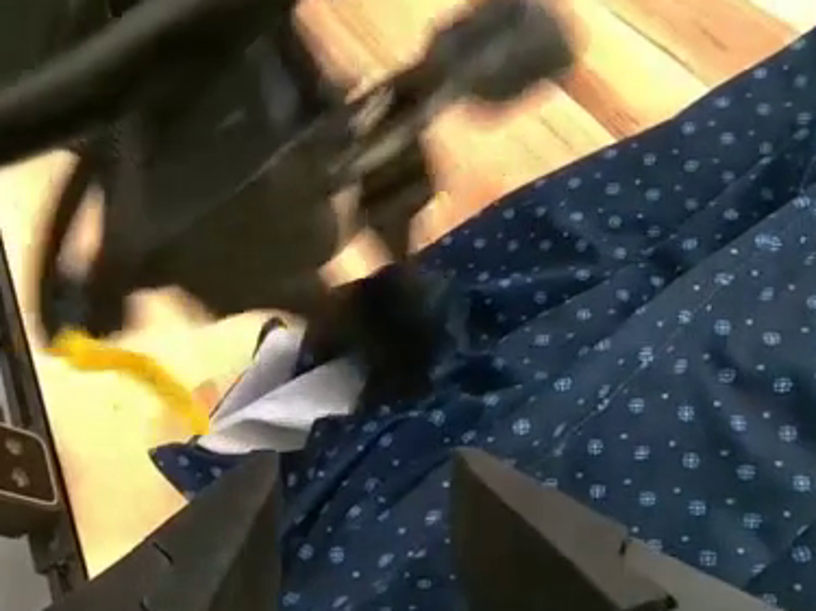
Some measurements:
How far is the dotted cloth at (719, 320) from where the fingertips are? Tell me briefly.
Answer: 171 mm from the fingertips.
